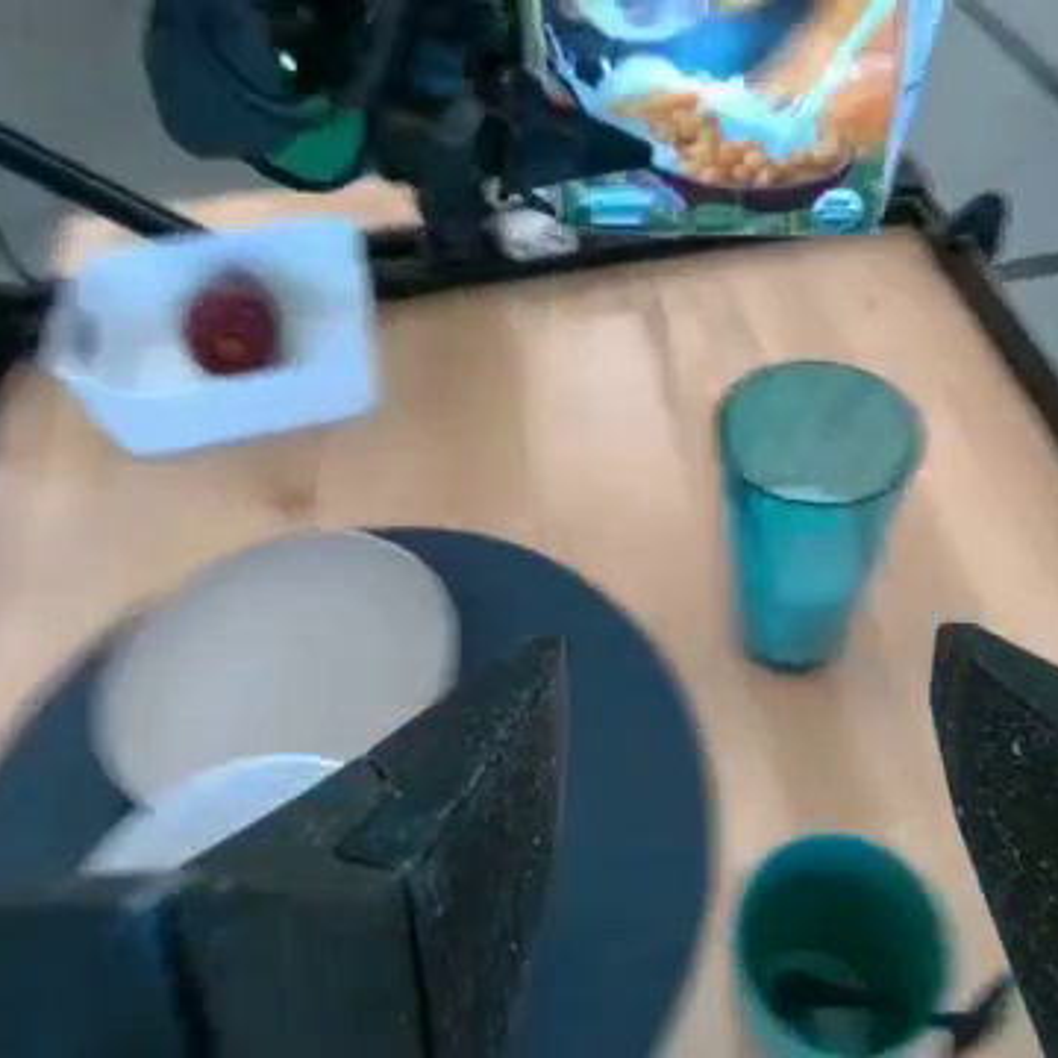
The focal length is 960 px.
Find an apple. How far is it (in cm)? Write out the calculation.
Pixel: (233, 324)
Endpoints: (187, 334), (278, 311)
Span in the image = √((278 - 187)² + (334 - 311)²) = 94 px
Real span ≈ 6.2 cm
Depth = focal length × real span / span in the image = 960 × 6.2 / 94 = 63.3 cm
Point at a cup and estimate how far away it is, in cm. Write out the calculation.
Pixel: (815, 424)
Endpoints: (730, 515), (891, 515)
Span in the image = 891 - 730 = 161 px
Real span ≈ 7.0 cm
Depth = focal length × real span / span in the image = 960 × 7.0 / 161 = 41.7 cm
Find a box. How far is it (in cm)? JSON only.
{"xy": [762, 86], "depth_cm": 44.7}
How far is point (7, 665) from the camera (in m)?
0.548
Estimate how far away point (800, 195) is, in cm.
47.9
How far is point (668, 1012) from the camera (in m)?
0.410
